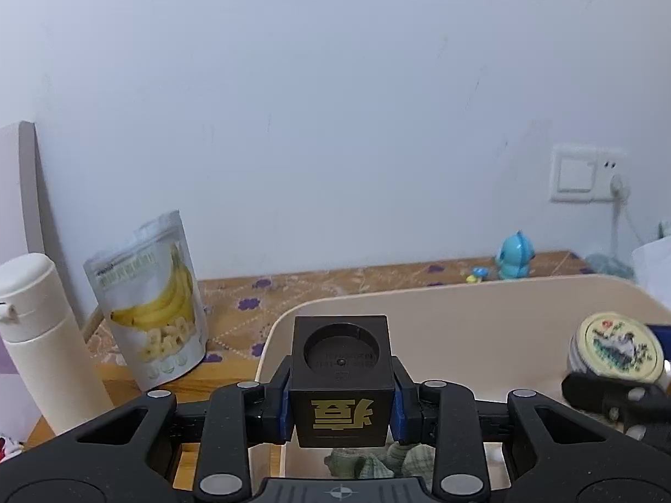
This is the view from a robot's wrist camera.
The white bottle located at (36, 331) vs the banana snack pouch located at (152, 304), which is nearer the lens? the white bottle
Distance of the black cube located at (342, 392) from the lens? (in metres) 0.112 m
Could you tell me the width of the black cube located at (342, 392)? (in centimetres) 3.1 cm
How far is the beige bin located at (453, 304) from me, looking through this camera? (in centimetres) 29.8 cm
